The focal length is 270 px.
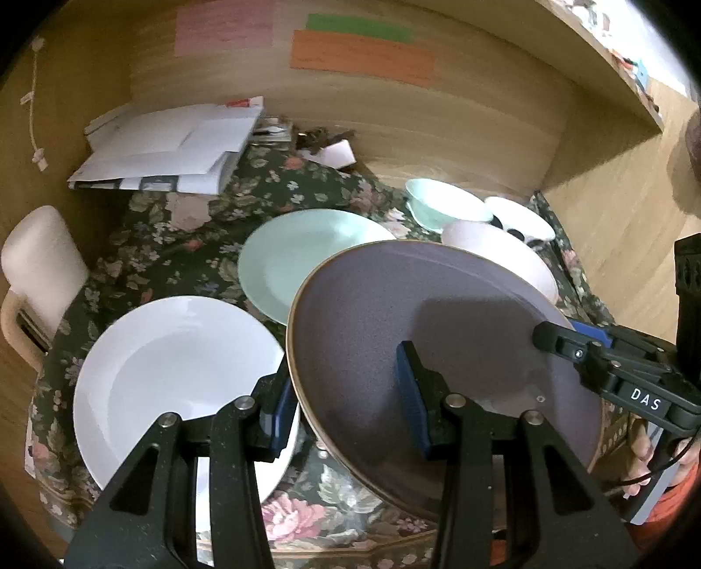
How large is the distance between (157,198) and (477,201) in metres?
0.469

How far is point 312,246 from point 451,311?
0.662 feet

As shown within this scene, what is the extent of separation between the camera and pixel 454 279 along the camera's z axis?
177mm

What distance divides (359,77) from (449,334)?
361 millimetres

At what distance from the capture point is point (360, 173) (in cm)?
42.0

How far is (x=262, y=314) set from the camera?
0.795ft

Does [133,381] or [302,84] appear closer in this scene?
[133,381]

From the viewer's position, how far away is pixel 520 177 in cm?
44.2

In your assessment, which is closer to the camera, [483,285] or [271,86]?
[483,285]

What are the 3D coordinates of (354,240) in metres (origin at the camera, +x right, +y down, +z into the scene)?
(0.005, -0.052, 0.336)

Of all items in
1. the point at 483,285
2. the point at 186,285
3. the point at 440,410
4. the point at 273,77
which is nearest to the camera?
the point at 440,410

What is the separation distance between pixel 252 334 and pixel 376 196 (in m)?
0.269

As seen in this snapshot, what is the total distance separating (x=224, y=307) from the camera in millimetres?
215

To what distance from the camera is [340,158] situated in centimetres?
32.8

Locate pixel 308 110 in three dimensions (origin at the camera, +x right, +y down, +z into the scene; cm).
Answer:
(-6.2, -25.2, 33.3)

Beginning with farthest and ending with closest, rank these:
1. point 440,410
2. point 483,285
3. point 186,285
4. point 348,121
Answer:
point 348,121
point 186,285
point 483,285
point 440,410

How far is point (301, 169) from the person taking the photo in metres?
0.285

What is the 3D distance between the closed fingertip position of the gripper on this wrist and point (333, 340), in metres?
0.016

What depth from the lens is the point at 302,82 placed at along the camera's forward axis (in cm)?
29.9

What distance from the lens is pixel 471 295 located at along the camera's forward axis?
0.562 feet

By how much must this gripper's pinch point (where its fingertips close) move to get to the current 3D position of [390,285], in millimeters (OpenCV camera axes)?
(24, -33, 27)

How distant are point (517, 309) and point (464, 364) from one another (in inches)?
2.91

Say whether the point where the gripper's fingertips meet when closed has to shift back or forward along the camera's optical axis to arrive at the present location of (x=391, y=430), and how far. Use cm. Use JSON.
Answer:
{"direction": "back", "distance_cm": 3.8}

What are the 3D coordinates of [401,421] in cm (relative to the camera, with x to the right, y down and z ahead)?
(2.1, 5.6, 9.7)

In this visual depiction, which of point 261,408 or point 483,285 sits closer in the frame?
point 261,408

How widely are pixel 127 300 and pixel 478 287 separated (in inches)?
13.32

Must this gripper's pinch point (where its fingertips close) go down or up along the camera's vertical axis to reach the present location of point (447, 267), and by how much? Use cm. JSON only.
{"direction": "up", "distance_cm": 4.5}
